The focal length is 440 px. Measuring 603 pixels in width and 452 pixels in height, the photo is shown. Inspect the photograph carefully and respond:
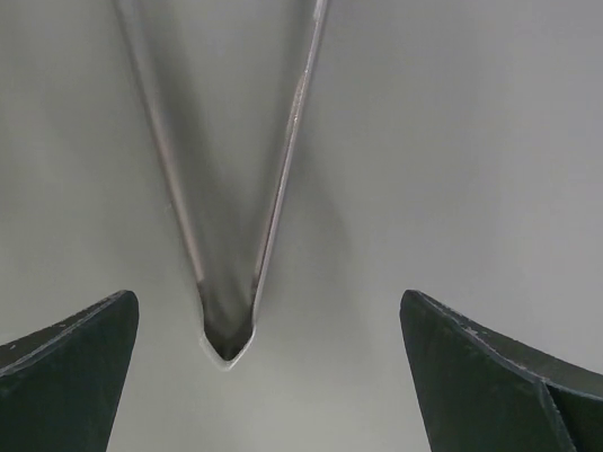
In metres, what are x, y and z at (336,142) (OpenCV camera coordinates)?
(0.014, -0.034, 0.182)

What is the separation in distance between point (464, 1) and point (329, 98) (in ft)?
0.21

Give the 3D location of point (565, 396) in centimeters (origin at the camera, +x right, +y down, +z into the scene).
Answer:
(4.1, 2.7, 7.0)

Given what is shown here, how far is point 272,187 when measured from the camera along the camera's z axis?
183mm

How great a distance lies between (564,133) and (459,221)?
55 mm

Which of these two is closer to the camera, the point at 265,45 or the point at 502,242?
the point at 265,45

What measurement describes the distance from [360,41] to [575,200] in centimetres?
11.4

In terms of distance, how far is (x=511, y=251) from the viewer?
196 millimetres

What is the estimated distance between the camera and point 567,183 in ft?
0.63

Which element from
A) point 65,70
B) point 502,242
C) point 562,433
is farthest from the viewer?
point 502,242

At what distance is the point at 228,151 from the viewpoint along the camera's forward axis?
179 millimetres

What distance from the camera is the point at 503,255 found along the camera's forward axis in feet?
0.64

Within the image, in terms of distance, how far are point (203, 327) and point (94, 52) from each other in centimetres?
12.1

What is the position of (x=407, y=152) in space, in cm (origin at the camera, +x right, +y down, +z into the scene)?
(4.3, -3.0, 18.5)

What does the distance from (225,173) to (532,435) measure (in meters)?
0.14

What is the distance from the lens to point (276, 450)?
205 mm

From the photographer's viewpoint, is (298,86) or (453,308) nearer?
(298,86)

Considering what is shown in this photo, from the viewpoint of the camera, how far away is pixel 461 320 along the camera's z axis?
11.7cm

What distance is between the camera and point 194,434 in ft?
0.66

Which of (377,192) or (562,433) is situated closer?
(562,433)

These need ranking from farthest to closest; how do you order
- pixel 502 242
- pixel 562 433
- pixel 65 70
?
pixel 502 242 > pixel 65 70 > pixel 562 433

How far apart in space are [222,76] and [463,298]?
0.458 feet

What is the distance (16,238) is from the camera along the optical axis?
0.18m
